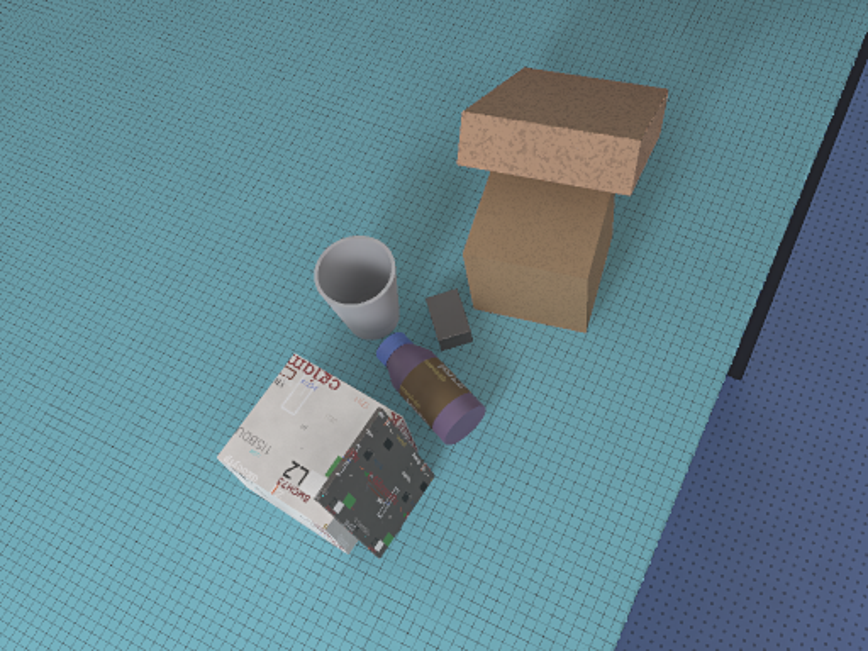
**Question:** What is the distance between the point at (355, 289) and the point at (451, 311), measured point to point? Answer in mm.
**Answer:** 89 mm

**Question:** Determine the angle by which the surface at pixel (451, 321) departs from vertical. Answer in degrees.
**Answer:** 90 deg

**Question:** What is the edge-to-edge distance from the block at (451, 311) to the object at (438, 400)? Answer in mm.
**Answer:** 11 mm

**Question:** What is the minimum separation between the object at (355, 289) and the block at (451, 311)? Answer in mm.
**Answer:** 23 mm

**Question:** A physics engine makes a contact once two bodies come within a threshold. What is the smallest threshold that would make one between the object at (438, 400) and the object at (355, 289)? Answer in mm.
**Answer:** 15 mm

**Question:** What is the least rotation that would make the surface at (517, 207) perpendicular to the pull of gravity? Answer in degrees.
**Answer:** 0 deg

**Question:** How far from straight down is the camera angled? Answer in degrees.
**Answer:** 27 deg

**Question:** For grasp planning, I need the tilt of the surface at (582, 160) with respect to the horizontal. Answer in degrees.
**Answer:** 51 deg

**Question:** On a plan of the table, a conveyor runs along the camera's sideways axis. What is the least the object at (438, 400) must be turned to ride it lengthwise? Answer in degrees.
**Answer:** 50 deg

